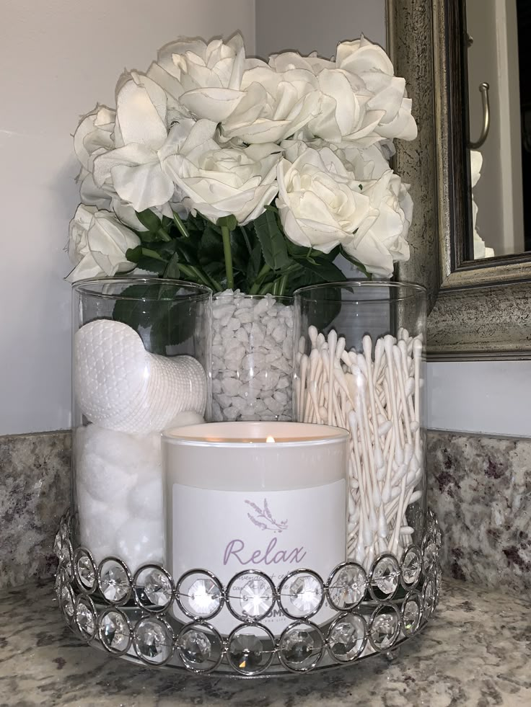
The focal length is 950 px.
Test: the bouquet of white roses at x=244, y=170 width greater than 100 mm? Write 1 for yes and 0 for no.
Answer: 1
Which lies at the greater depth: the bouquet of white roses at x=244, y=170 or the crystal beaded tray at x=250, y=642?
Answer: the bouquet of white roses
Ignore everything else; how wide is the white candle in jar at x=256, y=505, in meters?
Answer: 0.095 m
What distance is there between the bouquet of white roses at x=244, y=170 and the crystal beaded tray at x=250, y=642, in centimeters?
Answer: 27.9 cm
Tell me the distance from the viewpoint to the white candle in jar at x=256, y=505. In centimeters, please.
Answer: 48.3 cm
